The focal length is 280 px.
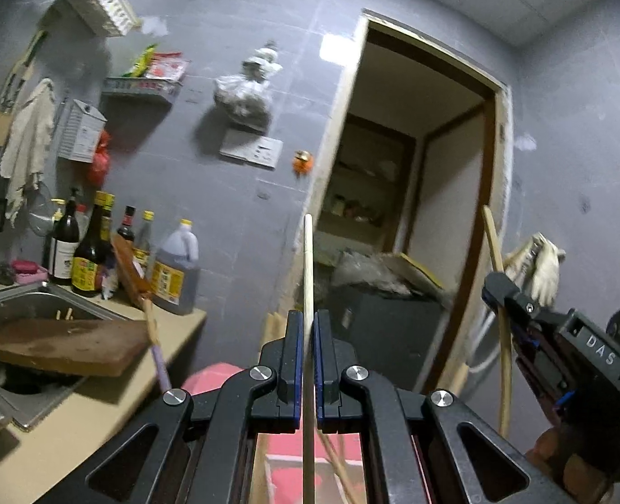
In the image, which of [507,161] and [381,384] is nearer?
[381,384]

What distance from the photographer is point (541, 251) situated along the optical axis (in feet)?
2.274

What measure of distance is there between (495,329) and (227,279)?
0.984 meters

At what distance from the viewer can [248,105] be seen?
667mm

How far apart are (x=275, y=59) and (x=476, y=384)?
139.5cm

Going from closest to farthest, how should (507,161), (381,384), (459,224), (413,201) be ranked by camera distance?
1. (381,384)
2. (507,161)
3. (459,224)
4. (413,201)

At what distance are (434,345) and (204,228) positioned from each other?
1236mm

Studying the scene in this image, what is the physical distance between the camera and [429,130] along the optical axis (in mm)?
1892

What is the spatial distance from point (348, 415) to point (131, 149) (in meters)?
0.935

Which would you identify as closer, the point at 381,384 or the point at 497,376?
the point at 381,384

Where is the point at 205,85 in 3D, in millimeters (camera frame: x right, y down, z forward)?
(-331, -531, 720)

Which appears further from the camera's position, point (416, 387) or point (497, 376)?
point (416, 387)

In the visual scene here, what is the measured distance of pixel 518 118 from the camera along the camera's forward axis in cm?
87.4

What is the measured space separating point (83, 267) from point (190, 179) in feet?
1.304

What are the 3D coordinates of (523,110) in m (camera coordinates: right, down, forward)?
(1.013, -0.661, 0.878)

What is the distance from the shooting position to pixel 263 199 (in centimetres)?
77.4

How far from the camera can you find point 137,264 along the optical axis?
0.613 m

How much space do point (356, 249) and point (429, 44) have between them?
1.601m

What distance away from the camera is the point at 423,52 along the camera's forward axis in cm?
87.3

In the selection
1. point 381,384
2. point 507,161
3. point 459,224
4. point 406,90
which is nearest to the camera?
point 381,384

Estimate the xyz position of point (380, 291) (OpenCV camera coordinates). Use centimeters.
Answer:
(34.4, 19.3, 131.0)

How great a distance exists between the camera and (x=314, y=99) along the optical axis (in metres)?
0.772

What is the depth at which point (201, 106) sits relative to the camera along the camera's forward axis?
28.55 inches
